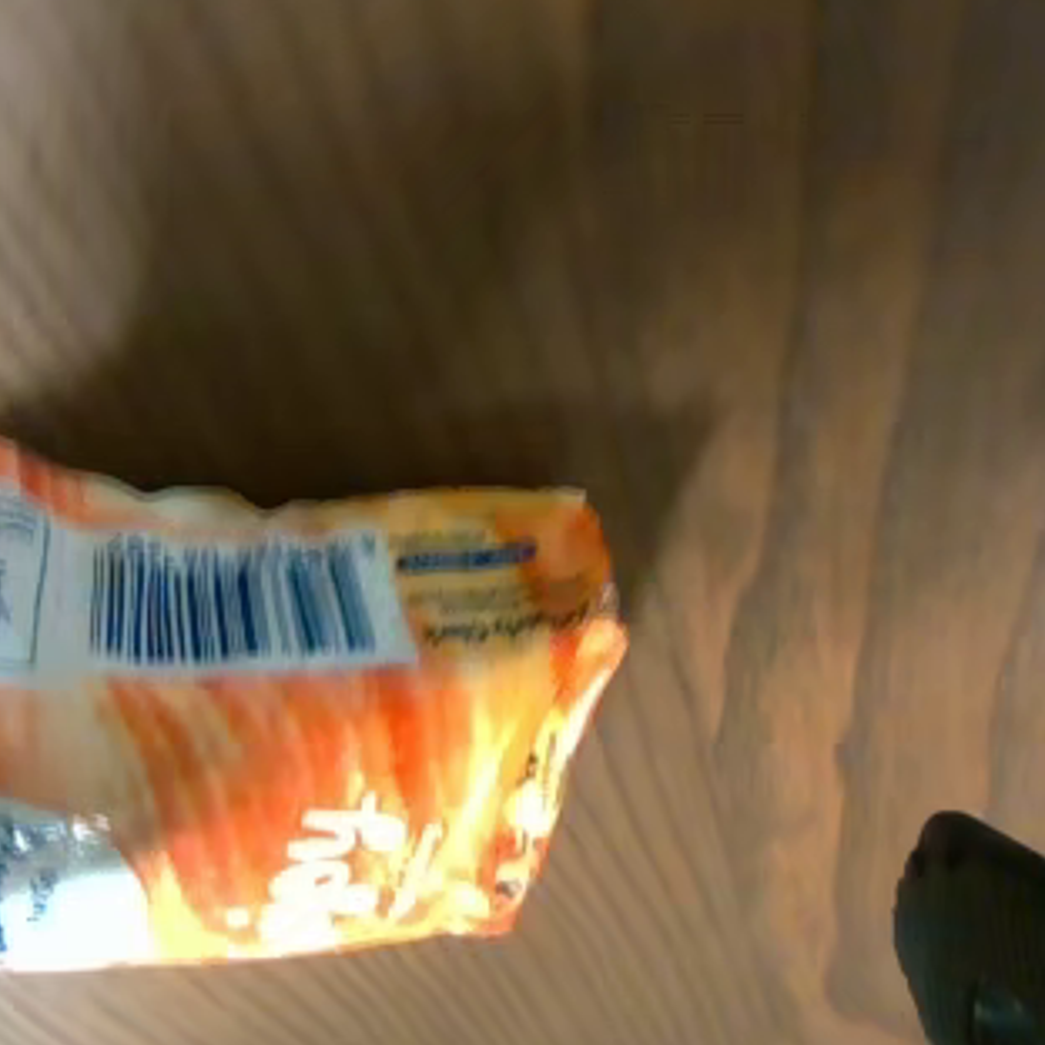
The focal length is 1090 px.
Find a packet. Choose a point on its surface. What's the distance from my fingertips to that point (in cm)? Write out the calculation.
Where the fingertips would meet: at (385, 875), depth ≈ 9.5 cm
Packet: at (222, 708), depth ≈ 9.3 cm
Forward = object depth − fingertip depth = 9.3 − 9.5 = -0.2 cm
Right of the fingertips ≈ -1.4 cm
Down from the fingertips ≈ -1.5 cm
Distance = √(forward² + right² + down²) = √((-0.2)² + (-1.4)² + (-1.5)²) = 2.1 cm
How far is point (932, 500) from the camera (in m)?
0.131
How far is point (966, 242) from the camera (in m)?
0.109
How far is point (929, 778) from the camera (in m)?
0.174
